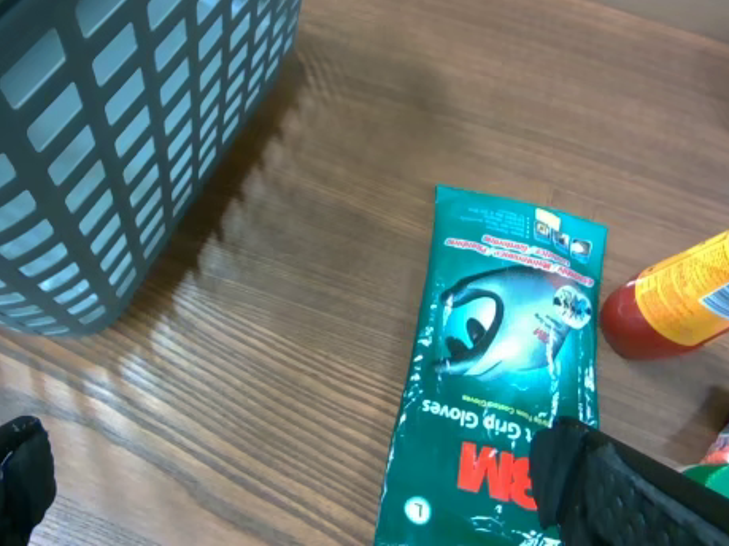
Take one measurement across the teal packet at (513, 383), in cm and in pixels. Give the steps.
Real span ~ 12.9 cm
Edges: (410, 365), (596, 399)
Apparent span = sqrt((596 - 410)**2 + (399 - 365)**2) = 189 px
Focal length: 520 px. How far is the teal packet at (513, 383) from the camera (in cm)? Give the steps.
Distance = focal length * real span / apparent span = 520 * 12.9 / 189 = 35.5 cm
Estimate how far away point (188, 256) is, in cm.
39.8
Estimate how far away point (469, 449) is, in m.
0.33
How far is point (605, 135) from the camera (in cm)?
48.4
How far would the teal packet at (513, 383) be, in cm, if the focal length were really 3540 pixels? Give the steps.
Distance = focal length * real span / apparent span = 3540 * 12.9 / 189 = 241.6 cm
